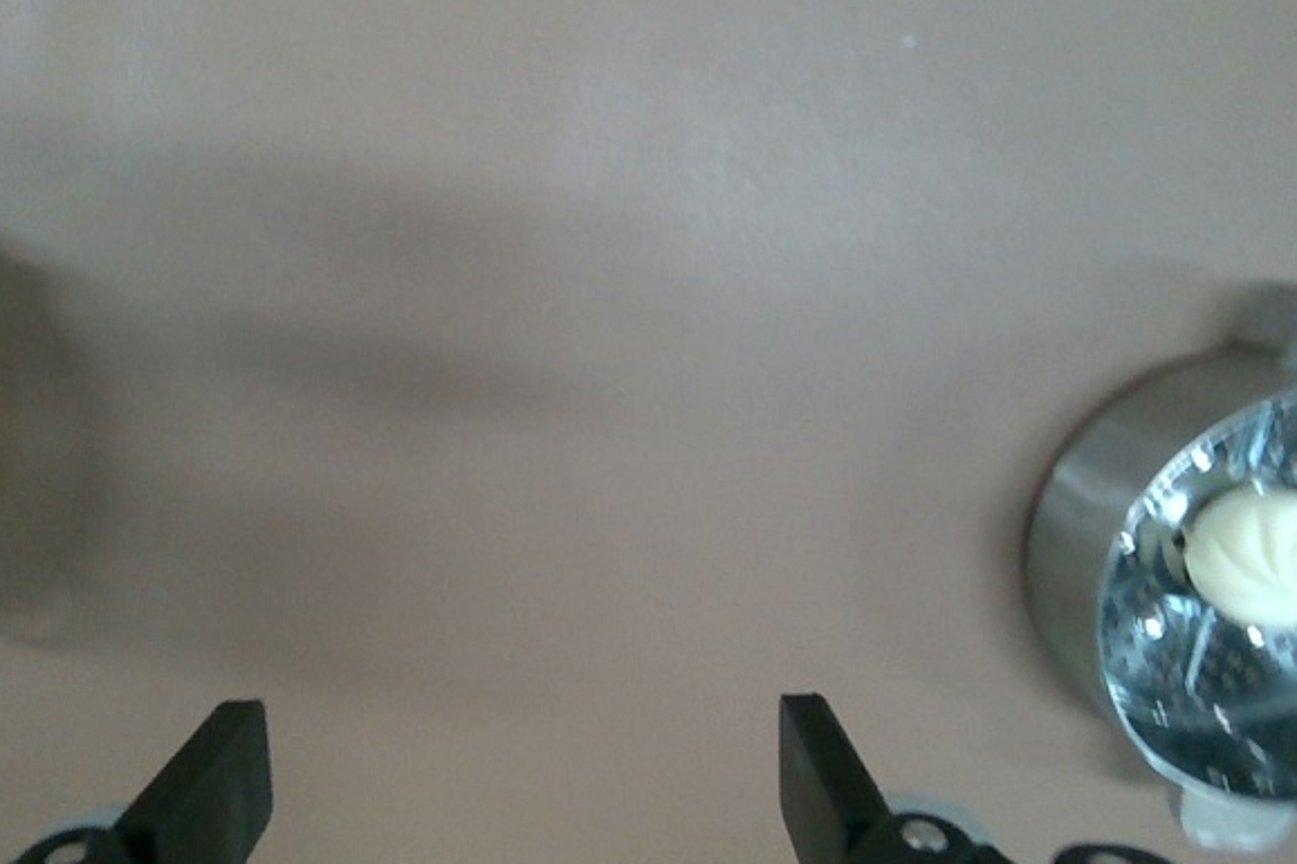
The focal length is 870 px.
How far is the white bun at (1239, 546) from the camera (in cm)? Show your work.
Actual size ~ 7.6 cm
Edges: (1239, 488), (1239, 624)
Apparent size = 624 - 488 = 136 px
Distance = focal length * actual size / apparent size = 870 * 7.6 / 136 = 48.6 cm
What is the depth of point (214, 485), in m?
0.51
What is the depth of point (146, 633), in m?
0.53
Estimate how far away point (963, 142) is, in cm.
45.6
